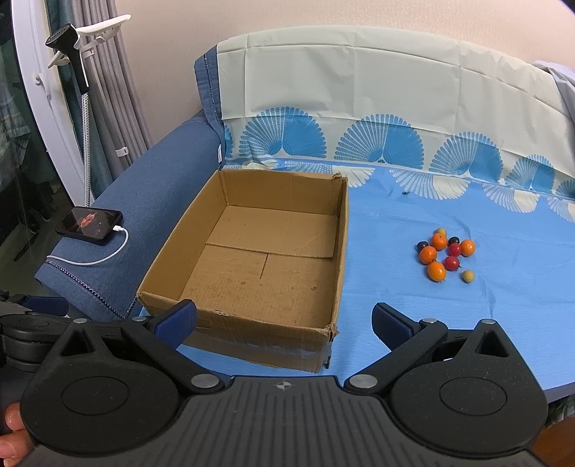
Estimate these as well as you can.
How much farther from the camera is the point at (167, 185) than the small fruits at (452, 263)? Give it in inches. Number only.

3.4

Which of the point at (114, 309) or the empty cardboard box at (252, 258) is the shorter distance from the camera?

point at (114, 309)

What's the depth to the blue cloth at (467, 323)? Give it in inches. Number only.

15.4

As seen in the photo, which lies farther from the camera: the point at (453, 214) or the point at (349, 296)?

point at (453, 214)

Give me the range from the camera to the point at (363, 90). Give it in inches. Number only.

25.5

does the camera sit more than 20 in from the point at (76, 284)

no

what's the real distance the small fruits at (452, 263) to the empty cardboard box at (252, 258)
Give it in inches. Number only.

16.2

distance from camera to the point at (467, 65)? Give it in inches. Number only.

20.5

